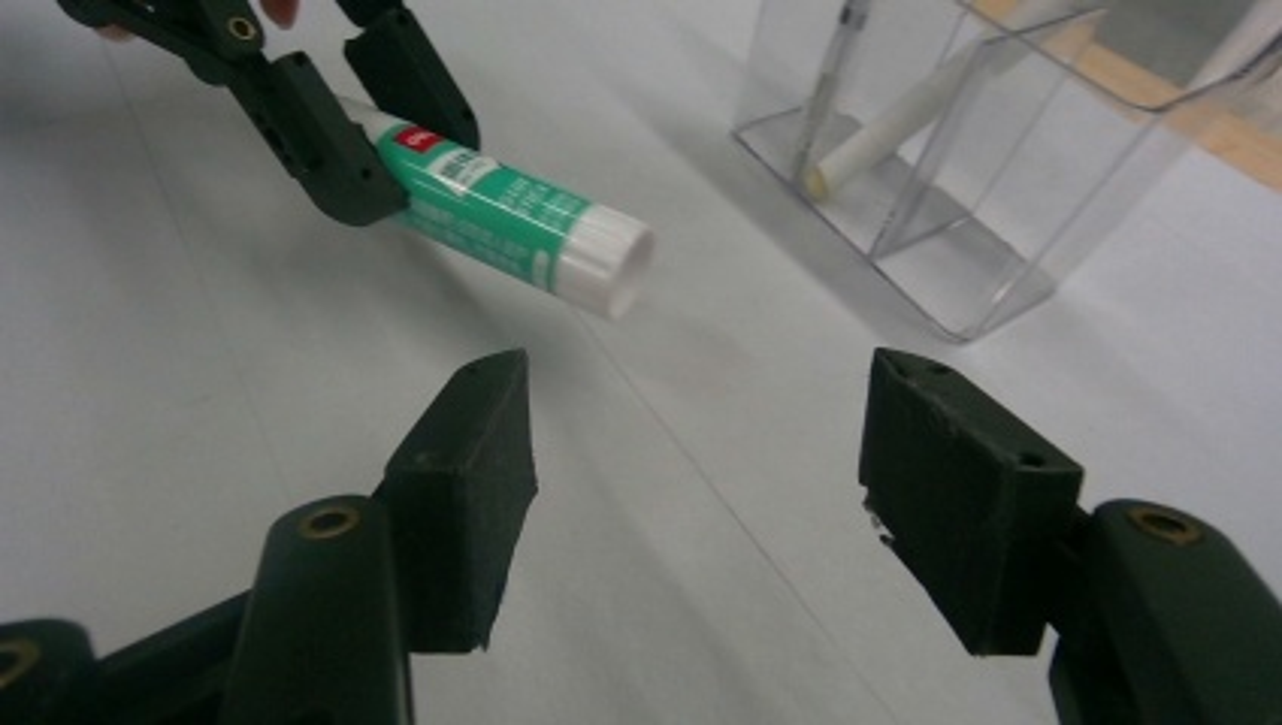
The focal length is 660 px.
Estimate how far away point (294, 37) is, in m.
0.276
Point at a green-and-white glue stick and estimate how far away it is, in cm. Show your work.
Location: (527, 228)
Edges: (466, 254), (504, 166)
Apparent span = √((504 − 466)² + (254 − 166)²) = 96 px
Physical span ≈ 2.3 cm
Distance = focal length × physical span / apparent span = 660 × 2.3 / 96 = 15.8 cm
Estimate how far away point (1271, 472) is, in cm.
19.6
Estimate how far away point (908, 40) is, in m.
0.180
